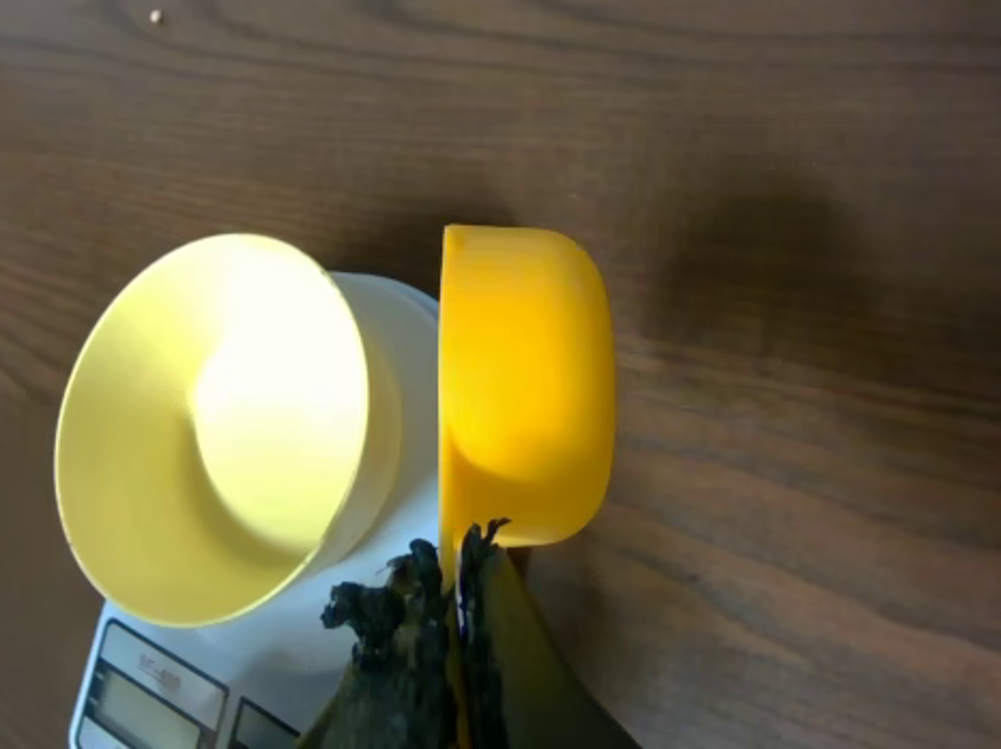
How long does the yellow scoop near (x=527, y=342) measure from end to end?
6.3 centimeters
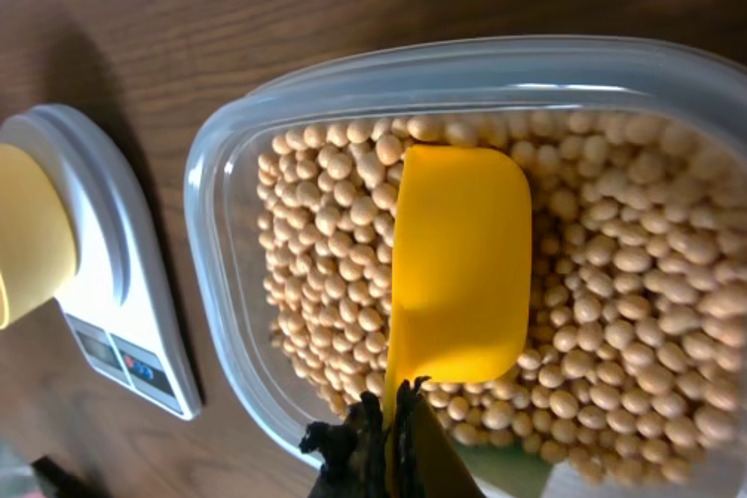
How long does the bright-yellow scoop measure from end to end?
5.4 centimeters
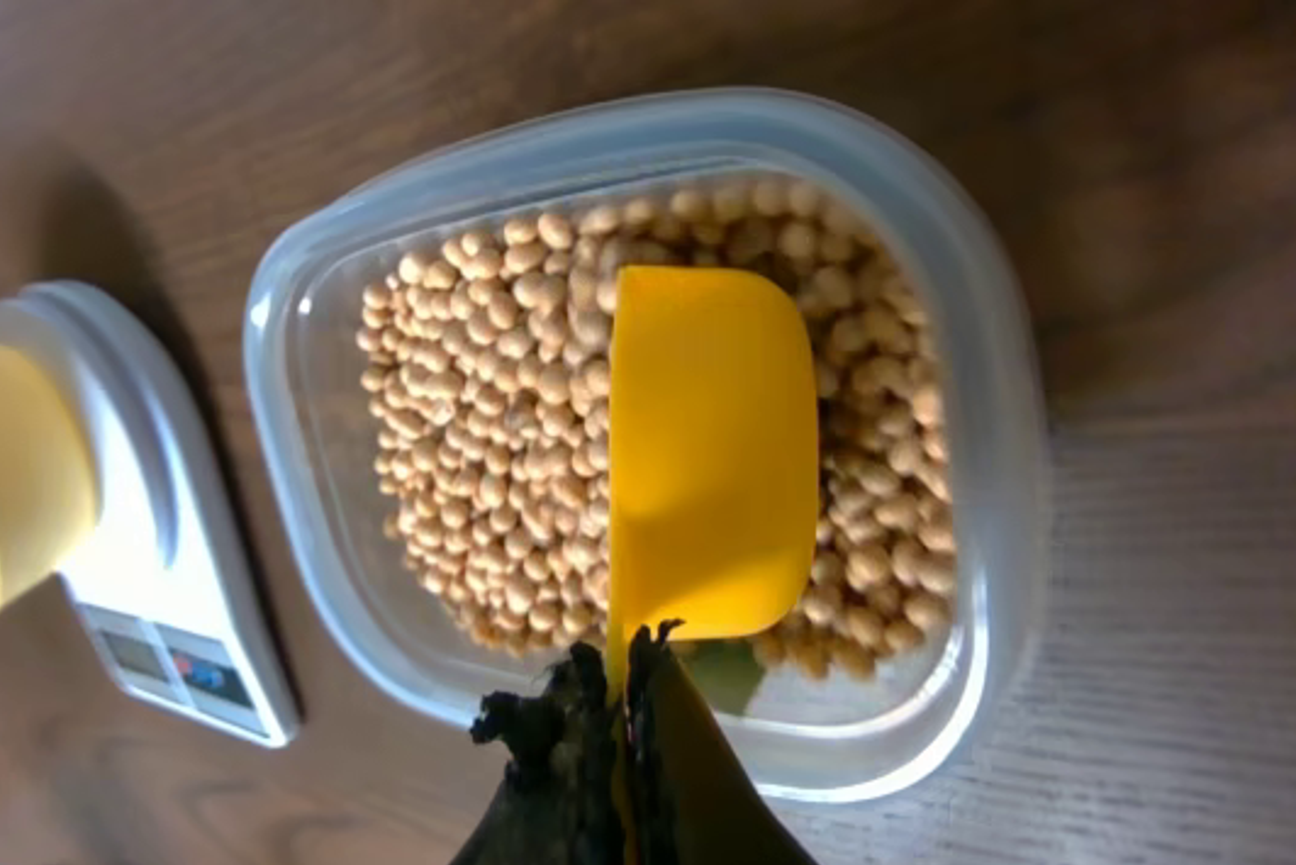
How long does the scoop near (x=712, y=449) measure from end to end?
5.6 centimeters
